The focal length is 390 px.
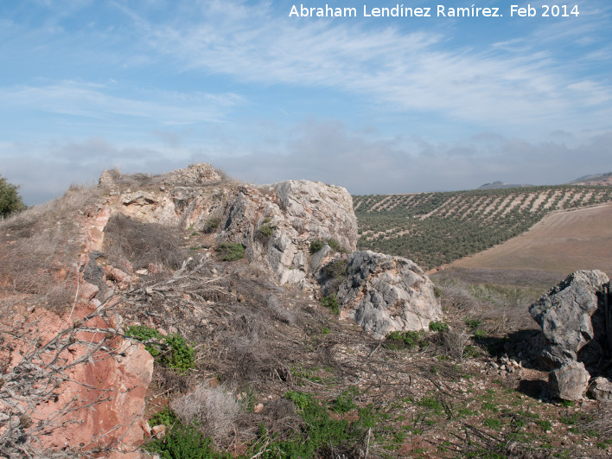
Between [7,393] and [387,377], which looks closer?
[7,393]

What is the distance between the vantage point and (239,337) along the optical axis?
311 inches

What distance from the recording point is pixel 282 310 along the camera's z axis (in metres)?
9.86

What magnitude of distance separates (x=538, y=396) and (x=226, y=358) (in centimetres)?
590

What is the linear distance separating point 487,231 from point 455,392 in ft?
117

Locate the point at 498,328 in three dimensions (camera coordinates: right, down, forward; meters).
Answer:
(5.14, 2.64, 10.48)

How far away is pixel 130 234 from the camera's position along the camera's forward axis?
480 inches

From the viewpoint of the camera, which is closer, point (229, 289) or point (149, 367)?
point (149, 367)

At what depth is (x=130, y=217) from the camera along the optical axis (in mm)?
14674

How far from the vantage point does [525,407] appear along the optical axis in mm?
6980

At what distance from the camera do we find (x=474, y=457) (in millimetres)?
5587

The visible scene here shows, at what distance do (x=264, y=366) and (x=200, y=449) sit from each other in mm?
2399

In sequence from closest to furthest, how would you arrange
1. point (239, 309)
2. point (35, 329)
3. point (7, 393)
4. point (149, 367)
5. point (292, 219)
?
1. point (7, 393)
2. point (35, 329)
3. point (149, 367)
4. point (239, 309)
5. point (292, 219)

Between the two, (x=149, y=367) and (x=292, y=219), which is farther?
(x=292, y=219)

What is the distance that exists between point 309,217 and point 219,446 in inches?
373

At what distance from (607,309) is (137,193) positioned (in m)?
15.2

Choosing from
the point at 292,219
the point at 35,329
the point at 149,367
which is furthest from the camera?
the point at 292,219

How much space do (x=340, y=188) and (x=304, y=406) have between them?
11489mm

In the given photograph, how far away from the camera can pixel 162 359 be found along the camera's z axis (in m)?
6.70

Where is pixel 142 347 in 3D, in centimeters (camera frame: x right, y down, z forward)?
(-251, 180, 586)

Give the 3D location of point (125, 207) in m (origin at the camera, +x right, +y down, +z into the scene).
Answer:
(-7.04, -0.84, 14.90)

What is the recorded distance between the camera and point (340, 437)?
5770 millimetres

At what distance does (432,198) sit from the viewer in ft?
193
